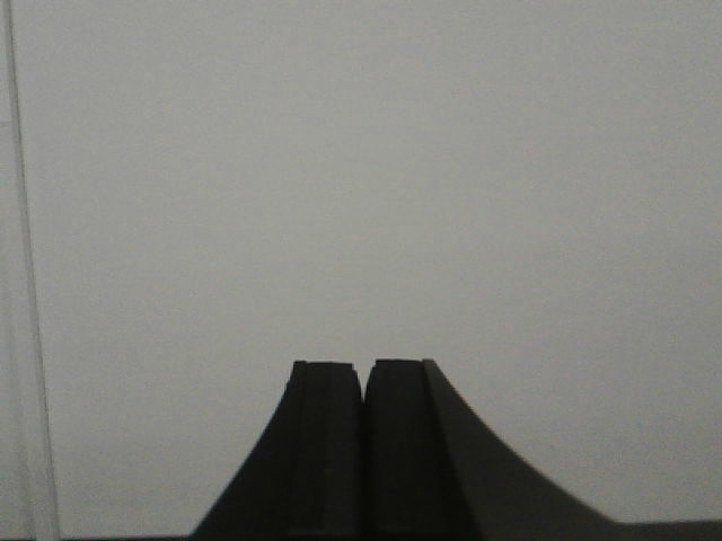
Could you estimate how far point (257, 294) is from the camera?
2.401ft

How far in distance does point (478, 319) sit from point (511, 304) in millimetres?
47

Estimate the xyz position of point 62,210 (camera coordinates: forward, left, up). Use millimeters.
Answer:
(718, 383, 55)

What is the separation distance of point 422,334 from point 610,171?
32.0cm

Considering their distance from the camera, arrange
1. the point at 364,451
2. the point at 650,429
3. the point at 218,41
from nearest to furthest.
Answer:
1. the point at 364,451
2. the point at 218,41
3. the point at 650,429

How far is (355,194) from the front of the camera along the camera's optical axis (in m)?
0.720

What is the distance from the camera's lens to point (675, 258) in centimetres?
72.7

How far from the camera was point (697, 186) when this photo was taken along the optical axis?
71.9 cm

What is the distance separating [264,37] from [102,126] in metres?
0.234

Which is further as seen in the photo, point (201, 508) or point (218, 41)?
point (201, 508)

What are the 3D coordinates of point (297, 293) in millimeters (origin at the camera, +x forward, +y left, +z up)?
(732, 84, -54)

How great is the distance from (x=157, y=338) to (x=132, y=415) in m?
0.111

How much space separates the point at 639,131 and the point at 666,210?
10.8cm

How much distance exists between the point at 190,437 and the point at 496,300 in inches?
17.73

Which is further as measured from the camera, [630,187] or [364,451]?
[630,187]

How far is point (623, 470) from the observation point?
759 millimetres

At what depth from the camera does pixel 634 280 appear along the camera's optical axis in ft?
2.395

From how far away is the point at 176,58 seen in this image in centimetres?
70.3

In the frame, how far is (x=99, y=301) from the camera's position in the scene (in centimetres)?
73.2

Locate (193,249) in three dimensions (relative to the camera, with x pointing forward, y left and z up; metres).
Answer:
(0.725, 0.218, 0.004)

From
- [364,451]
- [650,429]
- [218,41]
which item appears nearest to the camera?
[364,451]

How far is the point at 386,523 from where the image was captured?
70 mm

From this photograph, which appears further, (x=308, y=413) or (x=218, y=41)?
(x=218, y=41)
